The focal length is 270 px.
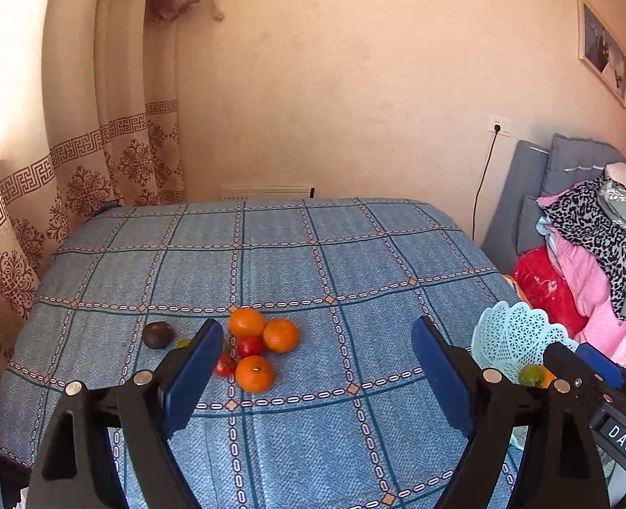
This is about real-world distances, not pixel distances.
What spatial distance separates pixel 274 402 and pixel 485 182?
1529 millimetres

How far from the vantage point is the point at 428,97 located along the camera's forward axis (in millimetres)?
985

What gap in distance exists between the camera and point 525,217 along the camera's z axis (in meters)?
1.142

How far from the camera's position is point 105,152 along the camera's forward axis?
0.505m

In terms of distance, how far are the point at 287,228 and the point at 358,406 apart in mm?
327

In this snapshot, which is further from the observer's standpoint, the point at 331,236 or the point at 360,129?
the point at 360,129

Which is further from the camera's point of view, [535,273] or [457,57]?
[535,273]

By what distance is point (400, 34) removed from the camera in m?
0.806

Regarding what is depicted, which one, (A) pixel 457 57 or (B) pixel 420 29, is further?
(A) pixel 457 57

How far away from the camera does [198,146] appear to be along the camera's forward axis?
1018 mm

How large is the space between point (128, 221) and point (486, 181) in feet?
5.237

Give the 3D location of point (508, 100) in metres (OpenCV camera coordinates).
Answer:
(1.012, -0.789, 0.973)

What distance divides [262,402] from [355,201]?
0.460 meters

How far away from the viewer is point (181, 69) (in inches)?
31.72

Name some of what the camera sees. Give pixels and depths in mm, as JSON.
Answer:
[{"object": "red tomato", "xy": [250, 346], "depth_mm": 273}, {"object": "blue checked bed", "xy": [275, 264], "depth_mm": 404}, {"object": "dark avocado", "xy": [157, 335], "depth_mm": 257}]

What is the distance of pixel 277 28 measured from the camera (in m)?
0.765

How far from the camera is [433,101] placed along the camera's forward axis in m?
0.994

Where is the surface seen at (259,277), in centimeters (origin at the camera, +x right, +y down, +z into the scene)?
(-7.4, 3.3, 37.6)
